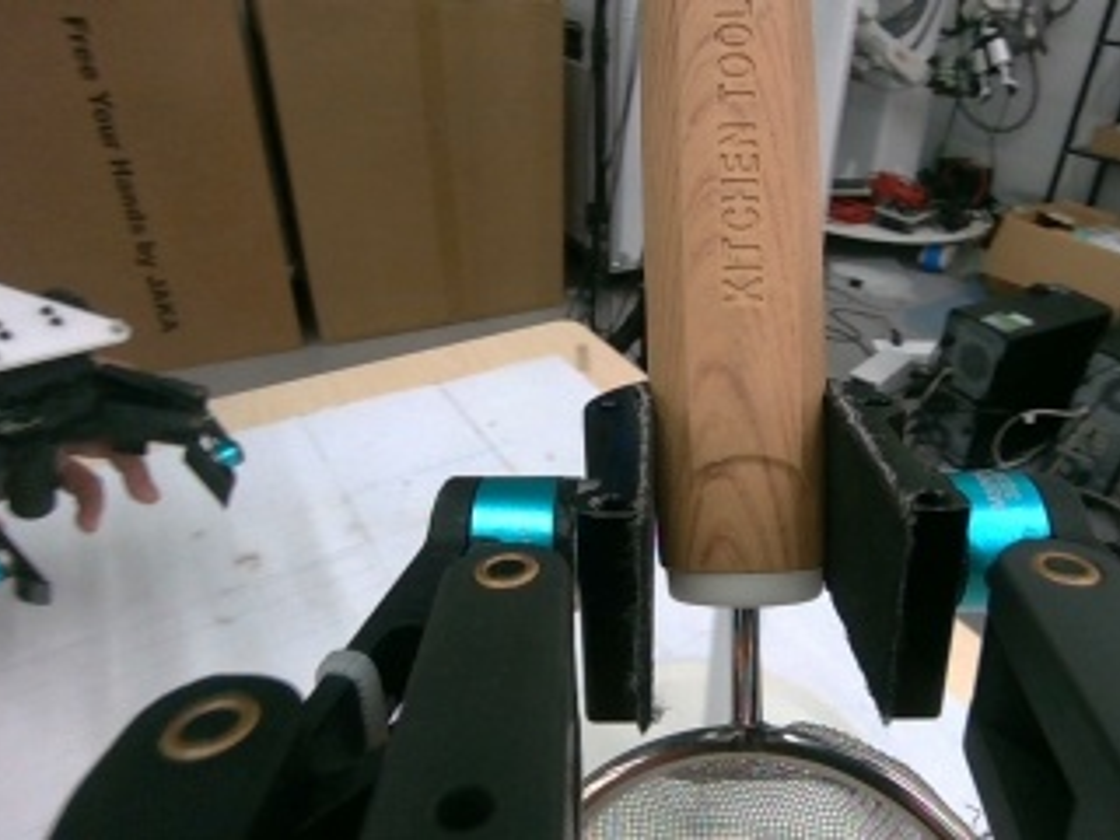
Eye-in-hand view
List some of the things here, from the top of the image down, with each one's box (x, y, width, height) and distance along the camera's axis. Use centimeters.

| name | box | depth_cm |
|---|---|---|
| large brown cardboard box | [256, 0, 308, 340] | 203.2 |
| black computer tower | [938, 287, 175, 126] | 170.7 |

